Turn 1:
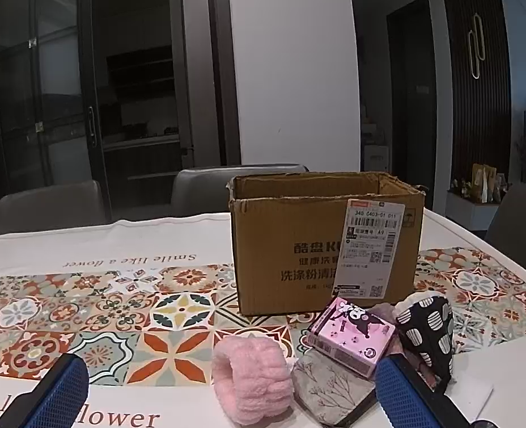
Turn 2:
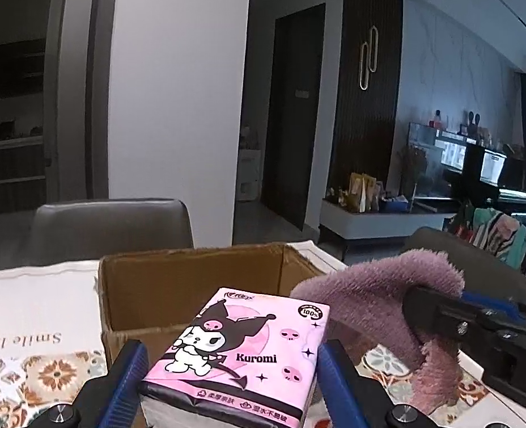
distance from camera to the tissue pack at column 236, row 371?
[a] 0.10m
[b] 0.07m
a
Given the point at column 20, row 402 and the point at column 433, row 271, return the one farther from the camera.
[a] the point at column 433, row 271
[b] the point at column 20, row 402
b
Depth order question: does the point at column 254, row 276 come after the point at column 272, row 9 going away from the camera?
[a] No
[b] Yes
a
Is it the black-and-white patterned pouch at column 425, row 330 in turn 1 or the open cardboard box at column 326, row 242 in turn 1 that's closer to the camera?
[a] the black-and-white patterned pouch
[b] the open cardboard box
a
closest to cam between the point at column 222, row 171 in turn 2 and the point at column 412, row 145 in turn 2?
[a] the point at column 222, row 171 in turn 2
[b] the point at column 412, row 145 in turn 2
a
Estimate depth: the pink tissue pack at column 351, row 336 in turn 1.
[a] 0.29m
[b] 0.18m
a
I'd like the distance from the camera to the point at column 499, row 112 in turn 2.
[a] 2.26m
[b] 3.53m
b
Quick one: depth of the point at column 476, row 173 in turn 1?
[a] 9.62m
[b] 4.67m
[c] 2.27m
c
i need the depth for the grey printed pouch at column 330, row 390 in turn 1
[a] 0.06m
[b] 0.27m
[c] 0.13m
b
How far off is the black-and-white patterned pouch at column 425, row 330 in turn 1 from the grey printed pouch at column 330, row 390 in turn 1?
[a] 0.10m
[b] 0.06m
a
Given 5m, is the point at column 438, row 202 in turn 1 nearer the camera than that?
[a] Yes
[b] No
a
